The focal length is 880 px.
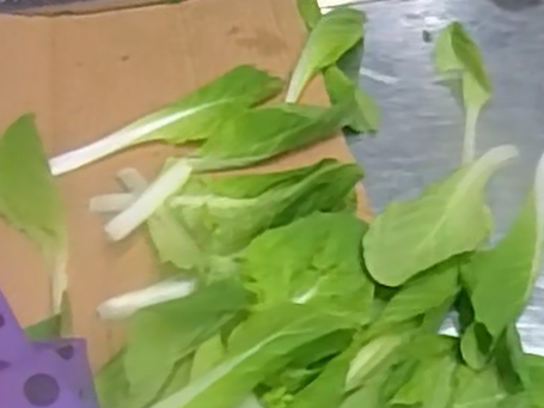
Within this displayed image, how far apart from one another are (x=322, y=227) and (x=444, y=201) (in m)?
0.090

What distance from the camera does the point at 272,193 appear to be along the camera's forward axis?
592 millimetres

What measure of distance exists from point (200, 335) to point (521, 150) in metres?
0.273

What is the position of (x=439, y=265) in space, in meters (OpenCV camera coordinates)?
(0.105, 0.038, 0.543)

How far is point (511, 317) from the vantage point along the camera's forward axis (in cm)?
51.6

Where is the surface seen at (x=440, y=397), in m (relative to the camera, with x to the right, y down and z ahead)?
(0.097, 0.111, 0.502)

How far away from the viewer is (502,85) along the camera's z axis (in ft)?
2.235

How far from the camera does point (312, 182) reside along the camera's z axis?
57.3 centimetres

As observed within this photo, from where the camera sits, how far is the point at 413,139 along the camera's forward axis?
0.646 meters

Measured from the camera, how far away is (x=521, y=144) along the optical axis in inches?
24.88

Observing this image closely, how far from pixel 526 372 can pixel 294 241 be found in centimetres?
16.3

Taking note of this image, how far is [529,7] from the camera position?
0.738 m

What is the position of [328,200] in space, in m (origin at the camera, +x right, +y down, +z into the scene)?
(0.038, -0.002, 0.577)

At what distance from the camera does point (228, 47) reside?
711mm

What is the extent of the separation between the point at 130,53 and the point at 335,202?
23.5 cm

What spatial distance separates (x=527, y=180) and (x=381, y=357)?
0.588 feet

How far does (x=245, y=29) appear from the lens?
71.9 cm
